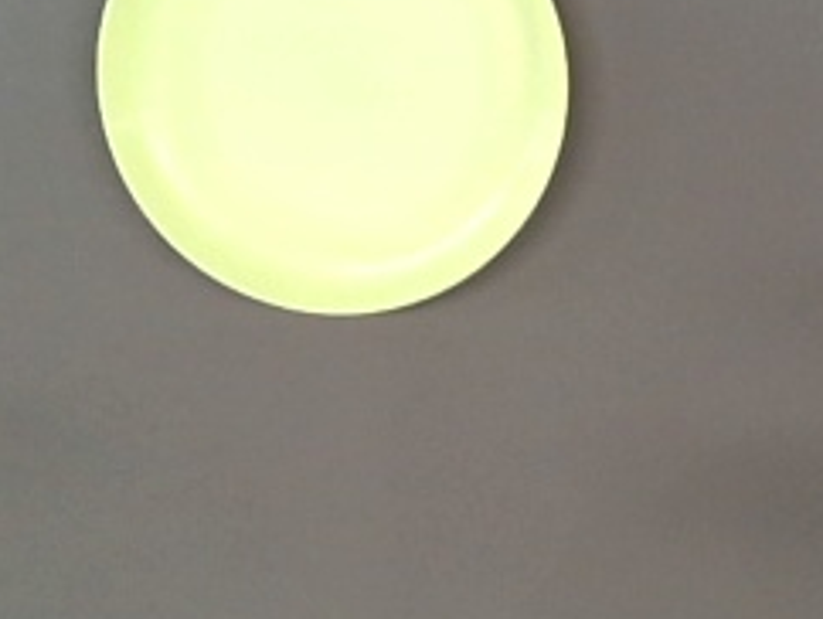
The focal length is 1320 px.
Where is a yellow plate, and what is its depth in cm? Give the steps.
Location: (331, 32)
Edges: (100, 78), (566, 78)
Size in pixels = 566 − 100 = 466 px
Real size ≈ 18.6 cm
Depth = focal length × real size ÷ size in pixels = 1320 × 18.6 ÷ 466 = 52.7 cm
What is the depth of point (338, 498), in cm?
57.7
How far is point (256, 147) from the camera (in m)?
0.537
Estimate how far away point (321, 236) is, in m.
0.544
